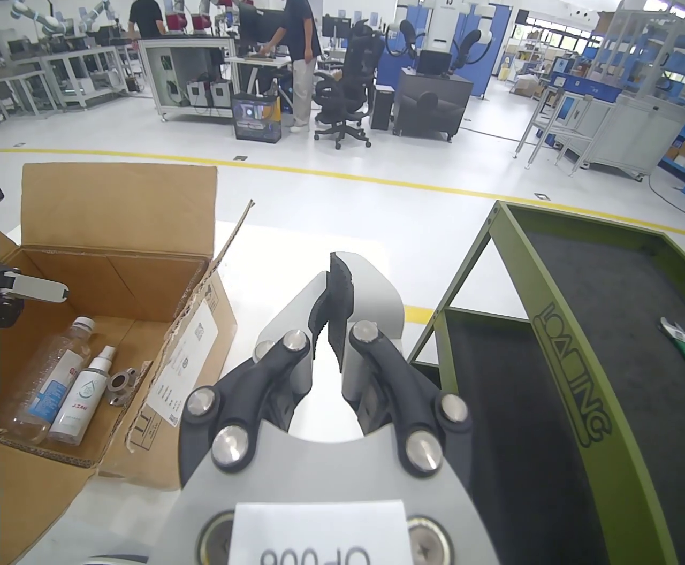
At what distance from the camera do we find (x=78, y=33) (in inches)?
118.13

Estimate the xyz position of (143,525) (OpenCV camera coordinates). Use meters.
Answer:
(-0.216, 0.289, 0.280)

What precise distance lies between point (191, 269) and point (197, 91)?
11.642ft

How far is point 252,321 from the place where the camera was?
49.5cm

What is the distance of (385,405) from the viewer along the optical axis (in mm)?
72

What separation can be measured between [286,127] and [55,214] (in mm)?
2781

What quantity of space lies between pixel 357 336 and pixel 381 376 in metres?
0.014

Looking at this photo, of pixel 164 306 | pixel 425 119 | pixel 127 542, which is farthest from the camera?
pixel 425 119

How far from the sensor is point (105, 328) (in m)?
0.438

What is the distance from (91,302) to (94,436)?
207 millimetres

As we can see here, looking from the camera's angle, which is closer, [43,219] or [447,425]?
[447,425]

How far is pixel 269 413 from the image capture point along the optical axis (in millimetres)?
71

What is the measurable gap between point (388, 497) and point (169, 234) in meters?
0.381

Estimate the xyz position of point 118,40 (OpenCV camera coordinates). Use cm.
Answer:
(-290.3, -332.8, 319.4)

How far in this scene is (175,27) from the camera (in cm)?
275.8

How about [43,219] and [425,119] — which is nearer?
[43,219]

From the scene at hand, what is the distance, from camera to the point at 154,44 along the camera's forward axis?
259.4 cm

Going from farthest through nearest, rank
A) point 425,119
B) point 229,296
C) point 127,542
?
1. point 425,119
2. point 229,296
3. point 127,542

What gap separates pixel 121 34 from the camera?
325.2cm

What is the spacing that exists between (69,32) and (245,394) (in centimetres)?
565.4

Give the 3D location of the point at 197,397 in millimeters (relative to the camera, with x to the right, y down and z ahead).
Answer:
(-36, 33, 70)

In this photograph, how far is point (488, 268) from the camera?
1391 mm
